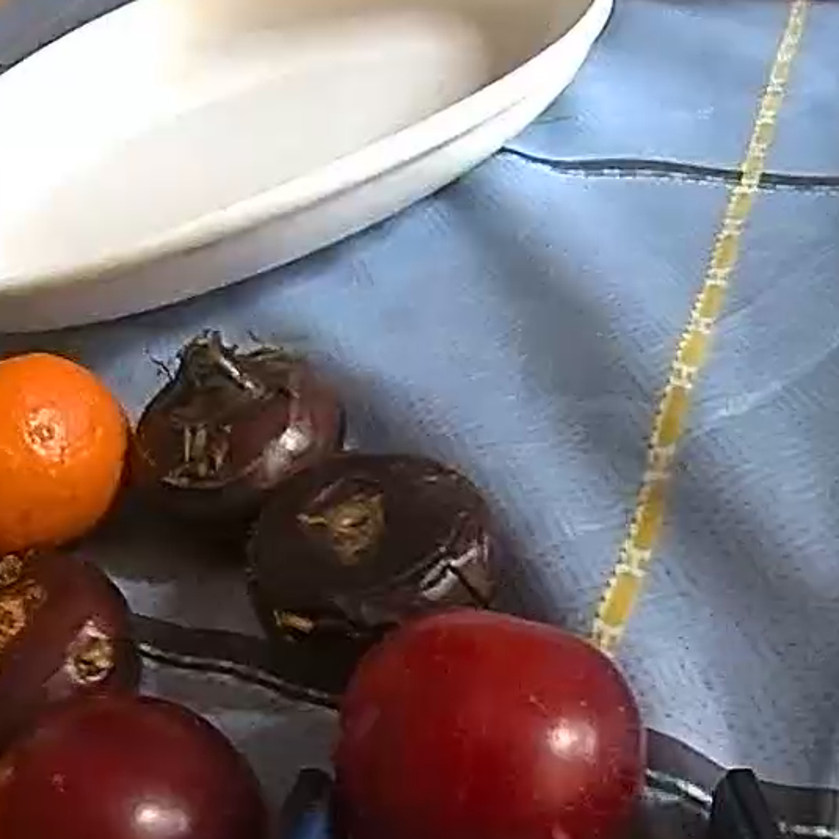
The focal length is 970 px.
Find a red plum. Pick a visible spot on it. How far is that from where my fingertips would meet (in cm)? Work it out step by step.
Where the fingertips would meet: pixel (540, 817), depth ≈ 12.9 cm
Red plum: pixel (491, 758), depth ≈ 10.5 cm
Ahead = object depth − fingertip depth = 10.5 − 12.9 = -2.4 cm
Right of the fingertips ≈ -0.6 cm
Down from the fingertips ≈ -1.4 cm
Straight-line distance = √(ahead² + right² + down²) = √((-2.4)² + (-0.6)² + (-1.4)²) = 2.8 cm
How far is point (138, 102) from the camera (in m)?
0.326
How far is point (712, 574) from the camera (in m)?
0.152
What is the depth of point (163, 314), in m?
0.227
